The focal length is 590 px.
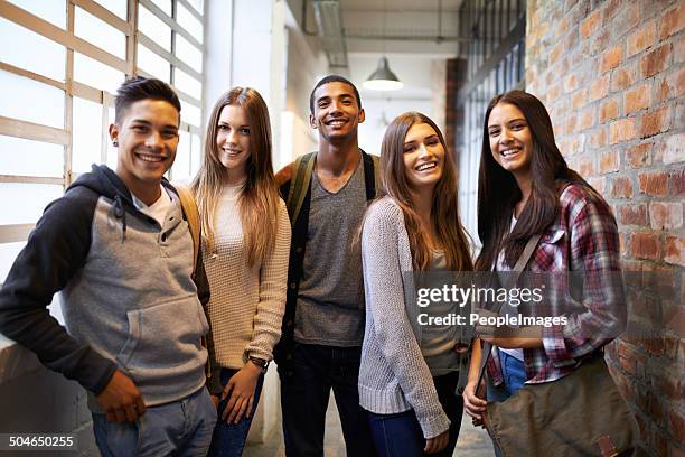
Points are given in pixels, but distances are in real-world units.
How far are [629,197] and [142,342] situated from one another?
137 cm

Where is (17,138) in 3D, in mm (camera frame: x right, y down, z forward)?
(-817, -226, 1492)

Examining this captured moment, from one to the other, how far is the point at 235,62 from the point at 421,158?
69.3 inches

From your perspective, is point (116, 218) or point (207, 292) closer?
point (116, 218)

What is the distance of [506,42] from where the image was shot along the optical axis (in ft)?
15.6

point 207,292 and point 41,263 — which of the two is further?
point 207,292

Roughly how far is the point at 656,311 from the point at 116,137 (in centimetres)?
139

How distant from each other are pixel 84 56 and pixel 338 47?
5.11m

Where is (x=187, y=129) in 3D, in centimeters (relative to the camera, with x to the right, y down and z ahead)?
(-74, -47, 282)

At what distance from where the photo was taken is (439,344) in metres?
1.54

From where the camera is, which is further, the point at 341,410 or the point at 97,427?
the point at 341,410

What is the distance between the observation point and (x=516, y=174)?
62.4 inches

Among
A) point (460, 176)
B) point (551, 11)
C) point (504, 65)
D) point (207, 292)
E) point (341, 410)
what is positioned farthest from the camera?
point (460, 176)

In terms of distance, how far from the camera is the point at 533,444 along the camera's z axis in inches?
52.4

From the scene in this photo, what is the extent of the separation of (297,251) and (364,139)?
1194 cm

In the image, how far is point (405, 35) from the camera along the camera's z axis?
7.08 meters

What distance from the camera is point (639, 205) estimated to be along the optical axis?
164 cm

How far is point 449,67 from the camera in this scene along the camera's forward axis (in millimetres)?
8000

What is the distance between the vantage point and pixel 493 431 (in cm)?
138

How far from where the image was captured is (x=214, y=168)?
1.65 meters

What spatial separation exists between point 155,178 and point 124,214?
118mm

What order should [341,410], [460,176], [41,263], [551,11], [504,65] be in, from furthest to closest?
[460,176] > [504,65] > [551,11] > [341,410] > [41,263]

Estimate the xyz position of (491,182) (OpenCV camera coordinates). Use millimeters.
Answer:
(427, -133, 1696)
